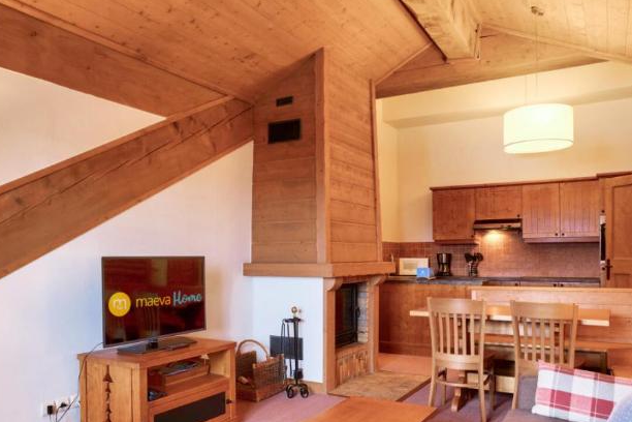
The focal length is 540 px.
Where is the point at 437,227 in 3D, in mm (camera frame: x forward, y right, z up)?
(7770, 1700, -247)

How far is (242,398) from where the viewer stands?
4631 millimetres

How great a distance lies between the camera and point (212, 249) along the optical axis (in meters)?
4.80

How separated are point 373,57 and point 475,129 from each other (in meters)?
2.75

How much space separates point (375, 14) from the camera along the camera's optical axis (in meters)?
5.12

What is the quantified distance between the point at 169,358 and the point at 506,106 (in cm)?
573

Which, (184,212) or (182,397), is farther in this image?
(184,212)

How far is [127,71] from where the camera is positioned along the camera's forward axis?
395cm

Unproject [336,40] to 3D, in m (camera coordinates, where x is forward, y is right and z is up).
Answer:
(5.15, 0.17, 1.54)

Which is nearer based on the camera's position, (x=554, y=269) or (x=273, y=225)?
(x=273, y=225)

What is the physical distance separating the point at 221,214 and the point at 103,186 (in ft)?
4.44

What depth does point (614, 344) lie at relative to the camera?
170 inches

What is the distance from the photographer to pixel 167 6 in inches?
147

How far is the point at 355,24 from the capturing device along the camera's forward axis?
5.08 metres

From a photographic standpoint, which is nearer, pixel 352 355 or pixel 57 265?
pixel 57 265

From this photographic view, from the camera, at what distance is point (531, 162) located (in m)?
7.56

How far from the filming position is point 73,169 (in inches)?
140

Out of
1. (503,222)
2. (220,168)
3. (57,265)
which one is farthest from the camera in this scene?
(503,222)

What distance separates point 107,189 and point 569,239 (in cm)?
579

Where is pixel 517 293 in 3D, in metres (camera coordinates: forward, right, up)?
(5.33, 1.96, -0.81)

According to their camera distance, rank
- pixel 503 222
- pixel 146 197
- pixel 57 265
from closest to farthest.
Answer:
1. pixel 57 265
2. pixel 146 197
3. pixel 503 222

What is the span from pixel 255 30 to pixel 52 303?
2.61 meters

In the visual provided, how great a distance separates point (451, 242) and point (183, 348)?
16.7 feet
